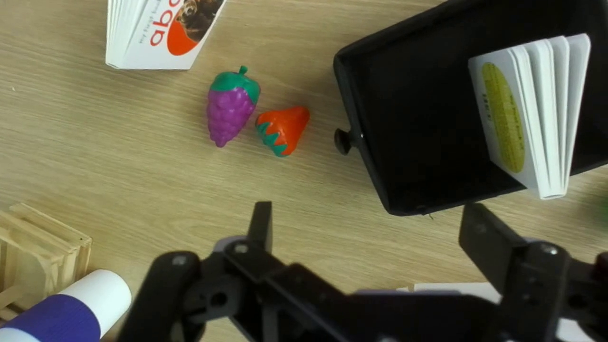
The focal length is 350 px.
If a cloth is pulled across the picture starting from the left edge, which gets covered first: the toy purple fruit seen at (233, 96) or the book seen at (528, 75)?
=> the toy purple fruit
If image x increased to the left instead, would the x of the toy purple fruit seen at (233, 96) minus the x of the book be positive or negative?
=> positive
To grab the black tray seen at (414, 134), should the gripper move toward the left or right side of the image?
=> right
